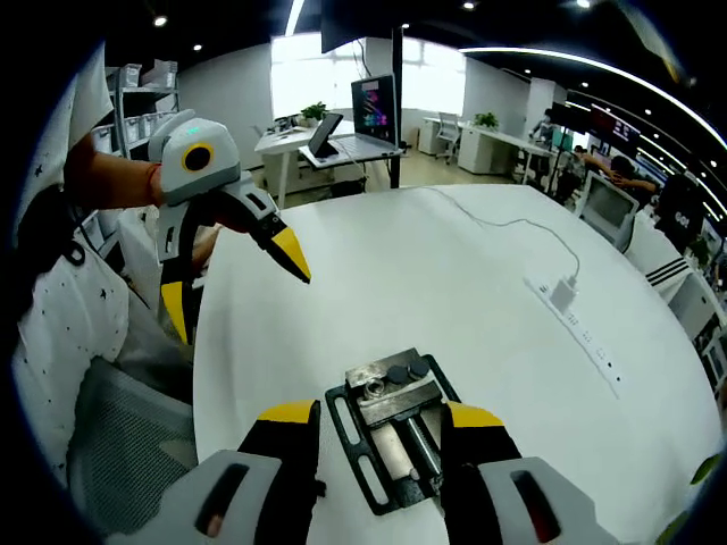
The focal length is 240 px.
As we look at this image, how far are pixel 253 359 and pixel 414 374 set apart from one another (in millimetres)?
207

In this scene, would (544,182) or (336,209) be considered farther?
(544,182)

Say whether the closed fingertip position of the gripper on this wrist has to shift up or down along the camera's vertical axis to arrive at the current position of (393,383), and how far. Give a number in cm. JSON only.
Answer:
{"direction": "down", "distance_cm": 2.4}

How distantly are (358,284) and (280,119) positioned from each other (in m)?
3.685

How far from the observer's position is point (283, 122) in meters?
2.463

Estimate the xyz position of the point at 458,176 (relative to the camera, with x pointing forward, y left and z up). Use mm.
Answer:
(3110, -1226, 1641)

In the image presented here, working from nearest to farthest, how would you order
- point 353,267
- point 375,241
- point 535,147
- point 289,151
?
1. point 353,267
2. point 375,241
3. point 289,151
4. point 535,147

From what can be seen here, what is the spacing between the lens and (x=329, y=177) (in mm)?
2754

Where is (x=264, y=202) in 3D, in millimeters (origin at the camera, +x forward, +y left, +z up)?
(192, 100, 78)

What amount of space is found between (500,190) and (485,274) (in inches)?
21.39

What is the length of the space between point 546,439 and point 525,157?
4172mm

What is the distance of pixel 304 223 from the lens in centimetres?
52.7

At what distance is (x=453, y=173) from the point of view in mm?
3225

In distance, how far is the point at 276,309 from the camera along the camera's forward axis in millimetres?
342

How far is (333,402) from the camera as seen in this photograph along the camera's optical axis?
243mm

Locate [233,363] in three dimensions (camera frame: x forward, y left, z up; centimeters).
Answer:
(27.2, 18.8, -10.1)

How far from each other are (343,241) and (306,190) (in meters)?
2.618

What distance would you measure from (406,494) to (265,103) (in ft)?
14.842

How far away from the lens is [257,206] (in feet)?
0.622

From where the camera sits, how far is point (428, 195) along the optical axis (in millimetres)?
648

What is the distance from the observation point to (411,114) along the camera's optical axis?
3610 mm

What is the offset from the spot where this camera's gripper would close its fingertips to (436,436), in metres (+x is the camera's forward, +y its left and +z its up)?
(0.068, -0.055, -0.079)

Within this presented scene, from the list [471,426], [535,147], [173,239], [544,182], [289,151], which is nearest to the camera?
[471,426]

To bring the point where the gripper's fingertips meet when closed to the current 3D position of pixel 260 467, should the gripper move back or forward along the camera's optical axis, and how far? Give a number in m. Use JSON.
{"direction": "back", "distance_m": 0.075}

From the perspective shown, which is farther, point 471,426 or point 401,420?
point 401,420

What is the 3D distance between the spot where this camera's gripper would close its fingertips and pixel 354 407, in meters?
0.127

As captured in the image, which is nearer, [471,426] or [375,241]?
[471,426]
